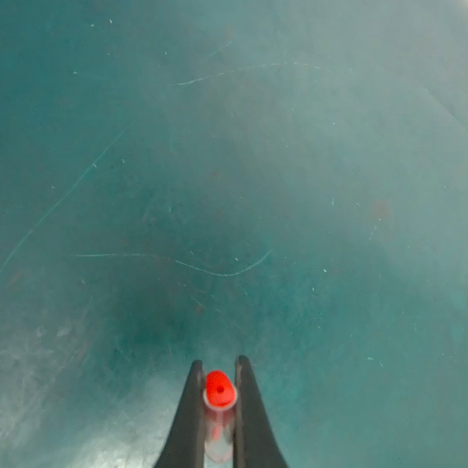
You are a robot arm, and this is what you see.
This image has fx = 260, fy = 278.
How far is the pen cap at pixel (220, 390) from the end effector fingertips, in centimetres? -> approx. 1.9cm
